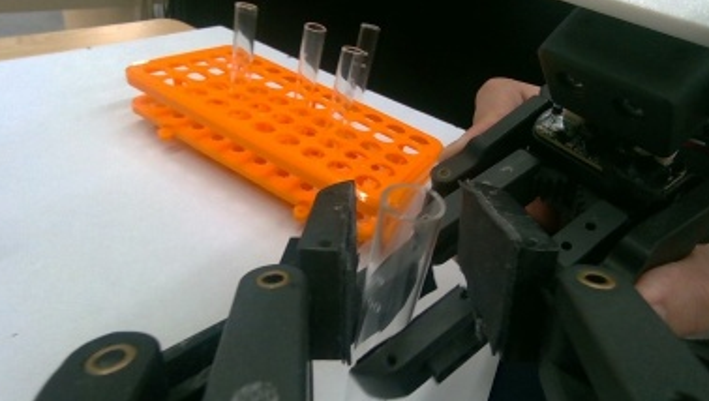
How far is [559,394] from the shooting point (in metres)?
0.065

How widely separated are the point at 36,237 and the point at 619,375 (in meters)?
0.292

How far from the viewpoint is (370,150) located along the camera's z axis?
0.313 m

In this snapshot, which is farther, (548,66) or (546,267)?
(548,66)

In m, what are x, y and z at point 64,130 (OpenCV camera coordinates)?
(-0.229, -0.055, 0.328)

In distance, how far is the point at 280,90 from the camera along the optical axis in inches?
13.95

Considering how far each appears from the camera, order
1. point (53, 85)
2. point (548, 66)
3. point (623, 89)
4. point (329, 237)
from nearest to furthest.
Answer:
point (329, 237) → point (623, 89) → point (548, 66) → point (53, 85)

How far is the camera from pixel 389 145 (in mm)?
318

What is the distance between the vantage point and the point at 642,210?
11.8 cm

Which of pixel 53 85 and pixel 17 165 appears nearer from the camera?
pixel 17 165

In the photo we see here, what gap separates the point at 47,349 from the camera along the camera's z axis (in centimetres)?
19.3

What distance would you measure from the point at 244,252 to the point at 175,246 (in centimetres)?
4.2

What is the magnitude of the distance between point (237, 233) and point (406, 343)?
0.194 m

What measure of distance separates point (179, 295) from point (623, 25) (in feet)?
0.765

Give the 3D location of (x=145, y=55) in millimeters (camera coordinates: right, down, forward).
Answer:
(-235, -164, 467)

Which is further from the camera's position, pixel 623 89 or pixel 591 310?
pixel 623 89

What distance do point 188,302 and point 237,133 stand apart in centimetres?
12.1

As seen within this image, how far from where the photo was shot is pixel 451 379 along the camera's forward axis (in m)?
0.223

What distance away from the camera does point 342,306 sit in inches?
3.09

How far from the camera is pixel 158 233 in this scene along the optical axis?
0.264m

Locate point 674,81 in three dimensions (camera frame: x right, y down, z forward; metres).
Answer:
(0.075, -0.028, 0.093)

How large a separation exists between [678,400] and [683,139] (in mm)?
91

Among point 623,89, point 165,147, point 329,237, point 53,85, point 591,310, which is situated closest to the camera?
point 591,310
